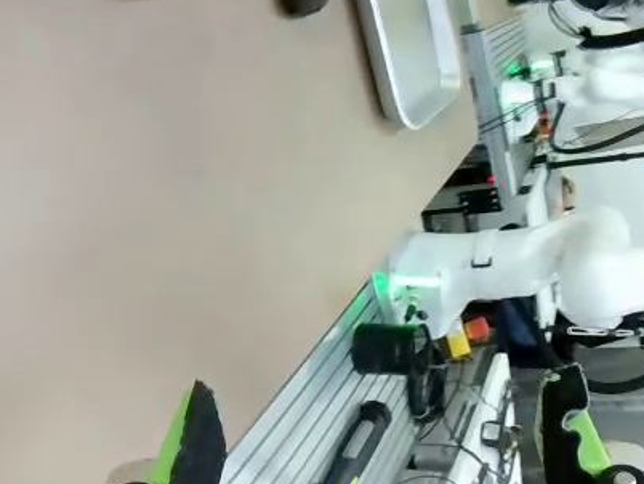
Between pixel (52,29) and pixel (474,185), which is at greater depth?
Pixel (474,185) lies farther out.
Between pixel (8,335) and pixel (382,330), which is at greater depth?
Pixel (382,330) lies farther out.
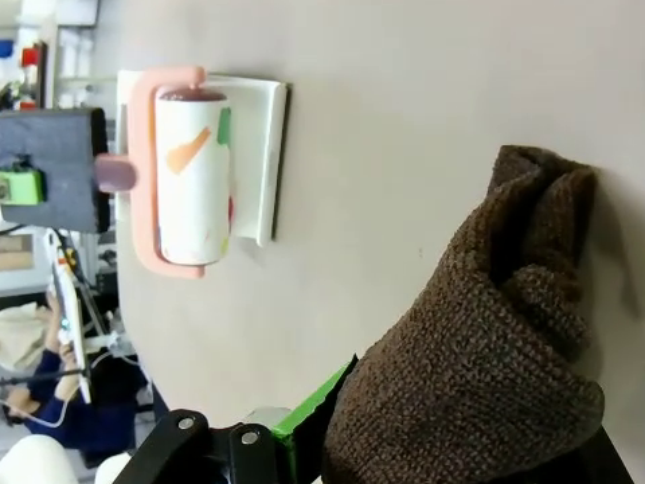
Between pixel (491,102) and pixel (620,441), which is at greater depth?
Pixel (491,102) lies farther out.
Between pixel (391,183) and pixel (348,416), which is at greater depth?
Pixel (391,183) lies farther out.
